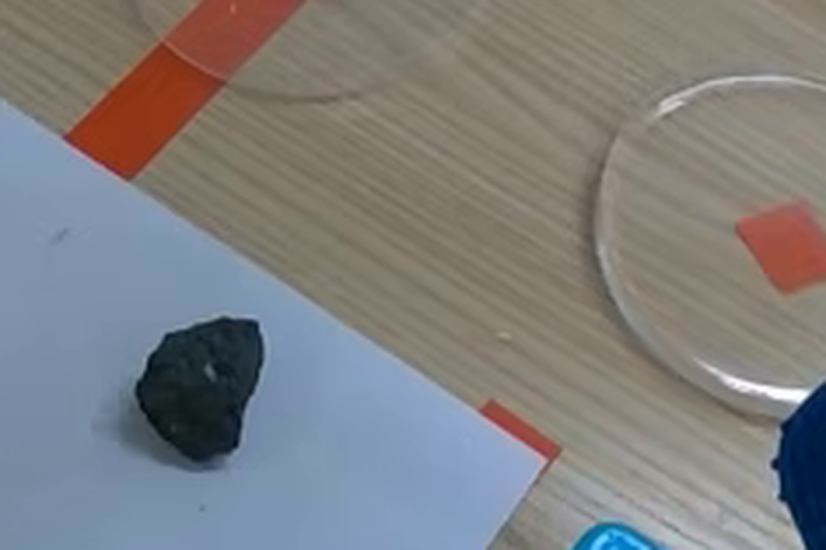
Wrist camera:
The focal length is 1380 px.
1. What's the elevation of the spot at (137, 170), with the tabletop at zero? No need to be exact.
approx. 0 millimetres
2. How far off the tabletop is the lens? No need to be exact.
approx. 272 millimetres
